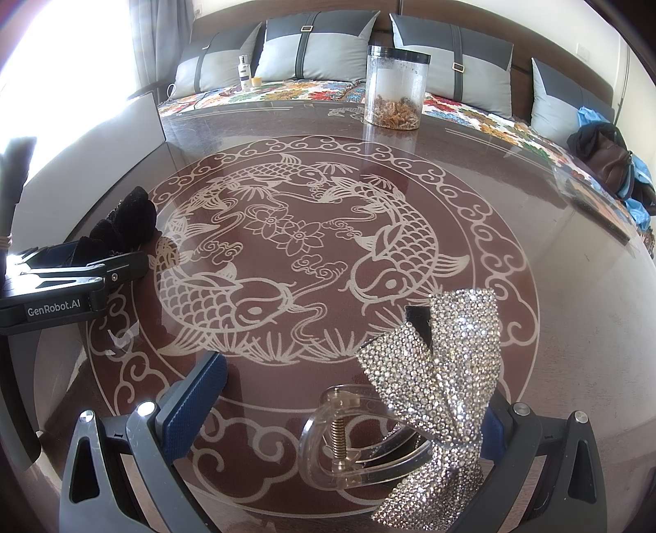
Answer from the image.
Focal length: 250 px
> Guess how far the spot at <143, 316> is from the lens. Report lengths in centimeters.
12.6 cm
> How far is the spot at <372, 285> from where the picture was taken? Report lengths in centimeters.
14.0 cm
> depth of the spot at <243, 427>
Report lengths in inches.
3.7 in
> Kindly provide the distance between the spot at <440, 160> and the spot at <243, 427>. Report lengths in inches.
11.4 in
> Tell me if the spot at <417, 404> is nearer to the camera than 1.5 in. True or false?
false
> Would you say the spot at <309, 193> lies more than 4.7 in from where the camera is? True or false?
true
